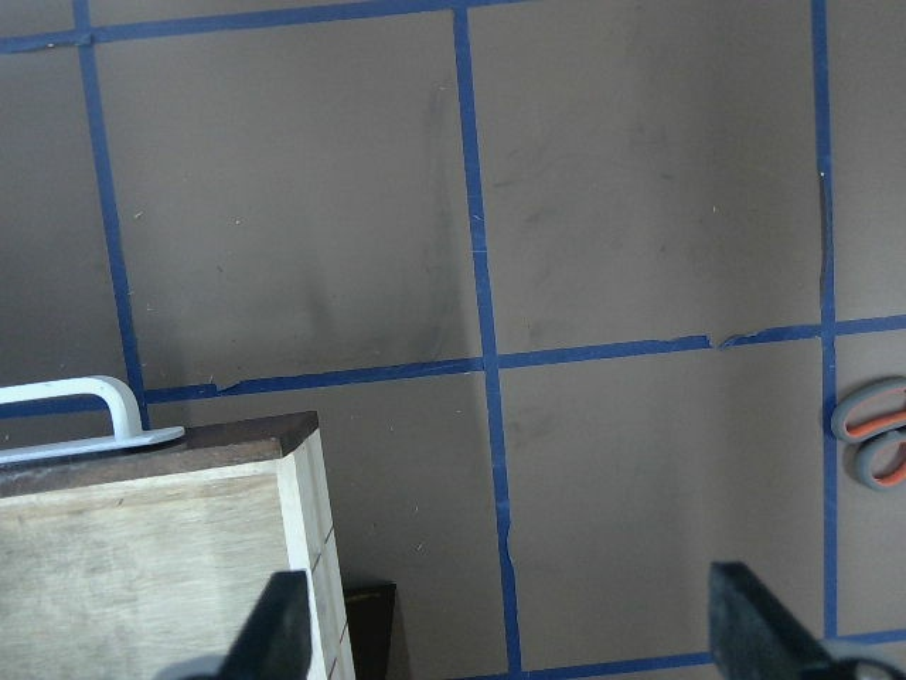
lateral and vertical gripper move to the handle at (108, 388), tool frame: 171 mm left and 22 mm up.
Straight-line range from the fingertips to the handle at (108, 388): 221 mm.
